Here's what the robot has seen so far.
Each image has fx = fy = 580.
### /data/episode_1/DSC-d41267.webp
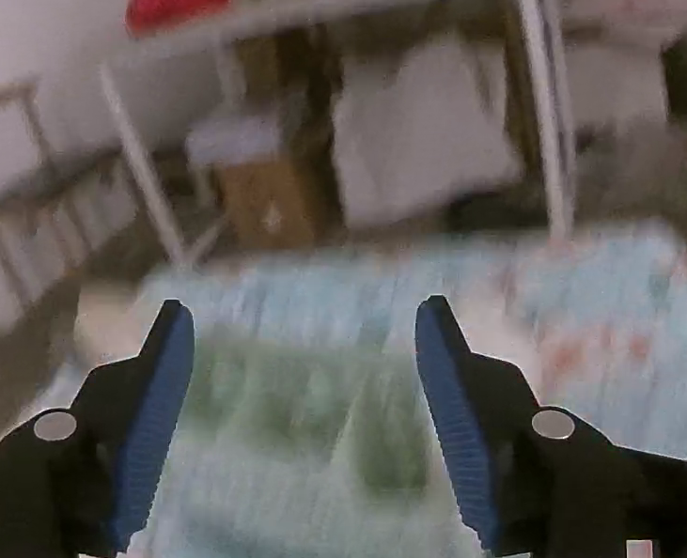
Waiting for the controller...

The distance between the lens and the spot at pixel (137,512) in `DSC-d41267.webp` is 0.079 m.
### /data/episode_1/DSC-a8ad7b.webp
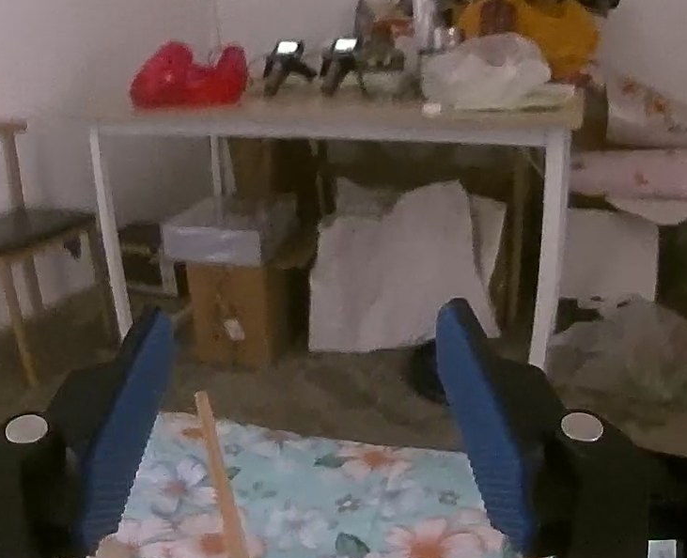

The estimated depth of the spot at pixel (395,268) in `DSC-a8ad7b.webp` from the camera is 1.612 m.
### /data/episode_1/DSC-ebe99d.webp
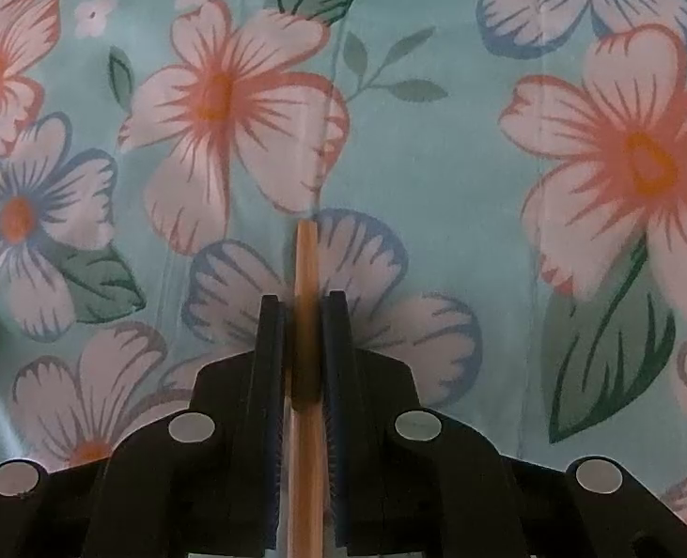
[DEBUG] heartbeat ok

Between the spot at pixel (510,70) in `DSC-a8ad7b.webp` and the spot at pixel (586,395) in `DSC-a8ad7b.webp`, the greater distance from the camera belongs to the spot at pixel (586,395) in `DSC-a8ad7b.webp`.
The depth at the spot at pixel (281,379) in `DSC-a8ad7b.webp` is 1.539 m.
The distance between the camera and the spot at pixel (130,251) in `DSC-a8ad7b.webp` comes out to 1.976 m.
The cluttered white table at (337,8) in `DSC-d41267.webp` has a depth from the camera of 1.061 m.
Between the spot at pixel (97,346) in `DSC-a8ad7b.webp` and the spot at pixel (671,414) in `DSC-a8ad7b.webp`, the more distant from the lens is the spot at pixel (97,346) in `DSC-a8ad7b.webp`.
